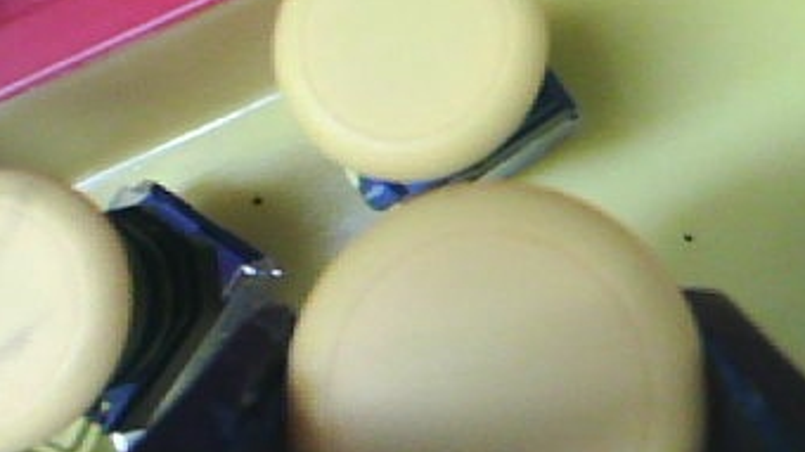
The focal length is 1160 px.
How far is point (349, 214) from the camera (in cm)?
23.4
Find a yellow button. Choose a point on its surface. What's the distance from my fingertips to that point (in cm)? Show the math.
Where the fingertips would meet: pixel (510, 391), depth ≈ 11.7 cm
Yellow button: pixel (496, 370), depth ≈ 9.9 cm
Forward = object depth - fingertip depth = 9.9 - 11.7 = -1.8 cm
Right of the fingertips ≈ -0.2 cm
Down from the fingertips ≈ -0.7 cm
Distance = √(forward² + right² + down²) = √((-1.8)² + (-0.2)² + (-0.7)²) = 1.9 cm
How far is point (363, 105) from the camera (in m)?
0.161
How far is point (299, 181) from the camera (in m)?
0.236
